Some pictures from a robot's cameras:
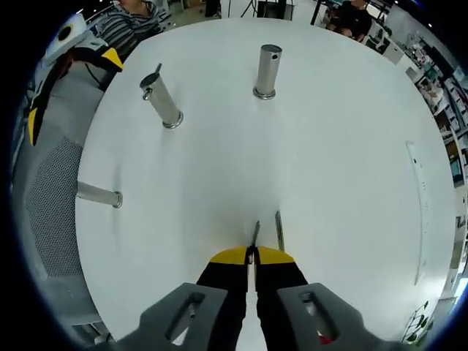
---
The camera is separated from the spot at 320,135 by 15.0 cm.
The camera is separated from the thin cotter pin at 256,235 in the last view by 12.3 cm.
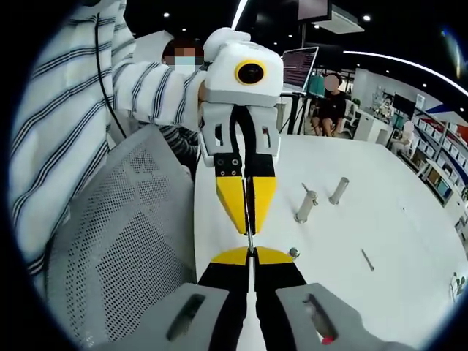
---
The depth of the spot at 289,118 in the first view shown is 15.4 cm.
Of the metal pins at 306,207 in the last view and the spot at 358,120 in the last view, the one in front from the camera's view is the metal pins at 306,207 in the last view.
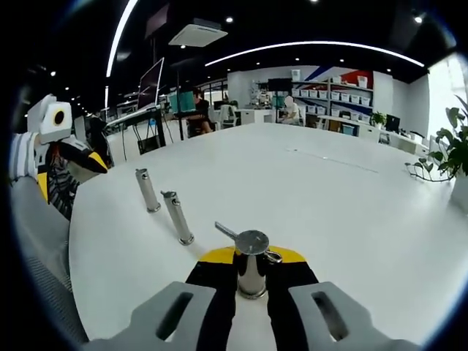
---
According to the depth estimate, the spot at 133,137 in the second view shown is 19.5 cm from the camera.
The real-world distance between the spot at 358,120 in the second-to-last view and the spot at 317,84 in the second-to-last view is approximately 206.6 cm.
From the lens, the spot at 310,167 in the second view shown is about 41.4 cm away.
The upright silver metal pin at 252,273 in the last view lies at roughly 8.1 cm from the camera.
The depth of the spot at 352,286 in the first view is 10.7 cm.
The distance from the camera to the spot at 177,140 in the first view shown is 14.5 cm.
